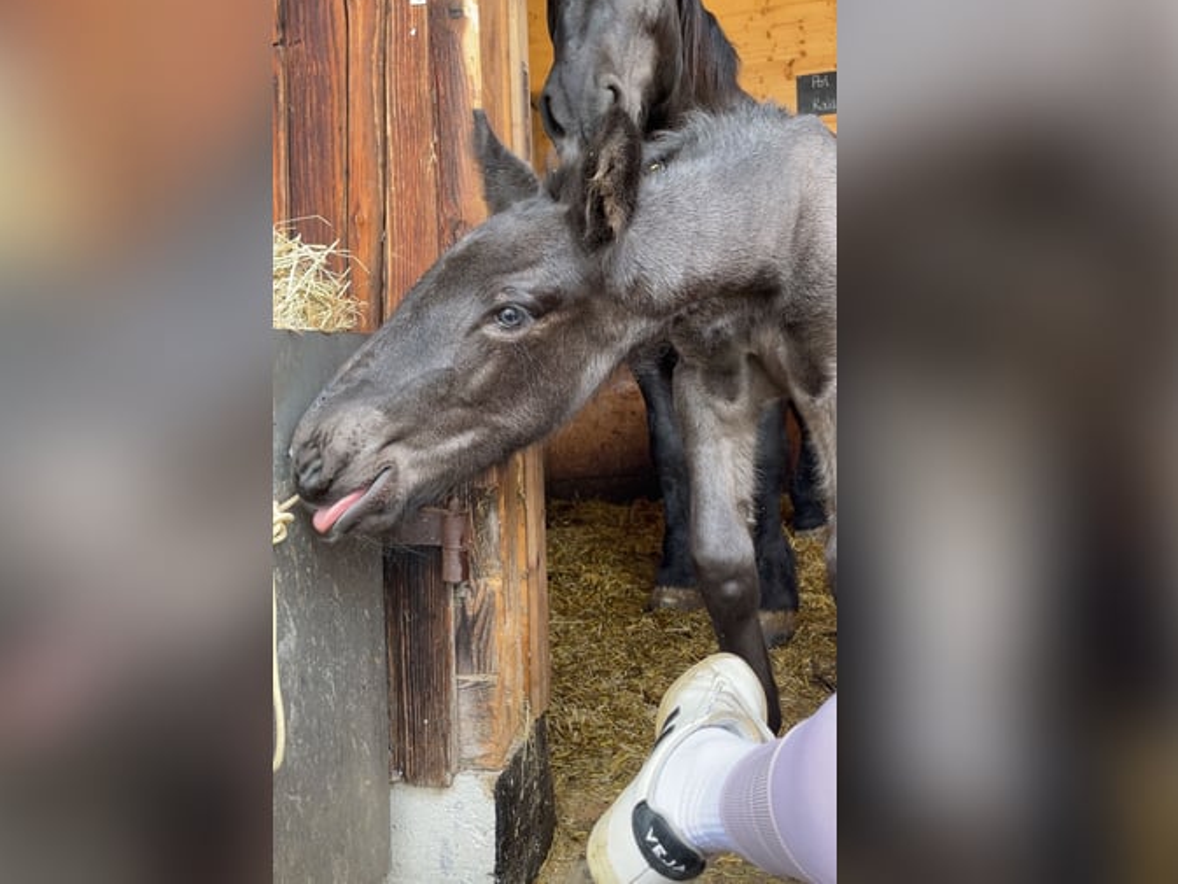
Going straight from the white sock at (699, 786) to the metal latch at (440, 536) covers 37 cm.
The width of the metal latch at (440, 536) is 5 cm.
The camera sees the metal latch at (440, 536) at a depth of 112 cm.
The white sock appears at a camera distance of 92 cm.
